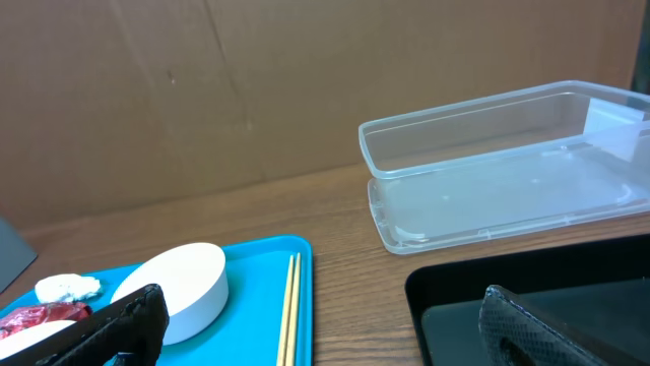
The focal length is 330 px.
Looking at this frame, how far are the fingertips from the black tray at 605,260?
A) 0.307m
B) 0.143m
A)
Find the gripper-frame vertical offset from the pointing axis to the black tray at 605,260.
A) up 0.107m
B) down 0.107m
B)
